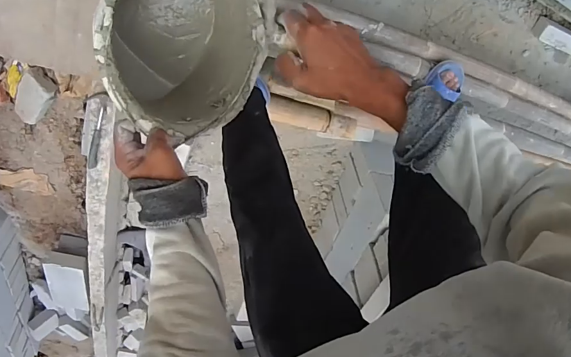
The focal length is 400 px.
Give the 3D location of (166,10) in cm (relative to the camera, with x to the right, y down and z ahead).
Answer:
(-18.5, -25.6, 54.8)

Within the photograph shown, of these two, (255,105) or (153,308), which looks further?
(255,105)

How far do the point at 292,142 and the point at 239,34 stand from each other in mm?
961

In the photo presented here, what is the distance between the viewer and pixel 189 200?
43.3 cm

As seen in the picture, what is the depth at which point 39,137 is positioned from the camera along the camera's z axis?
4.589ft

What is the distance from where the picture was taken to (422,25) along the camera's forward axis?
3.996 feet

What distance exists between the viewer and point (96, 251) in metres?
1.460

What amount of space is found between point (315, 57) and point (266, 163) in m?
0.306

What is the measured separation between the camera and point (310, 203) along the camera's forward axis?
1696 mm

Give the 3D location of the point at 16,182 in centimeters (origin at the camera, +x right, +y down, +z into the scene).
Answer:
(-123.4, 3.7, 150.7)

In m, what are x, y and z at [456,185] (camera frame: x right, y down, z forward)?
(0.171, 0.008, 0.369)

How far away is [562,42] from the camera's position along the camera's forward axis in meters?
1.137

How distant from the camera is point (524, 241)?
0.284 meters

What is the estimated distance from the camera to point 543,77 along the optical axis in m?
1.349

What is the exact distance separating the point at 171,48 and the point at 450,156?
448 mm

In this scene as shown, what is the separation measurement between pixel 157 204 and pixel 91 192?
1018mm

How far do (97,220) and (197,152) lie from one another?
1.519ft

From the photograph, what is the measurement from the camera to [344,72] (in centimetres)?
38.7

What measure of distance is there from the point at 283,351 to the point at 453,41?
120.3cm
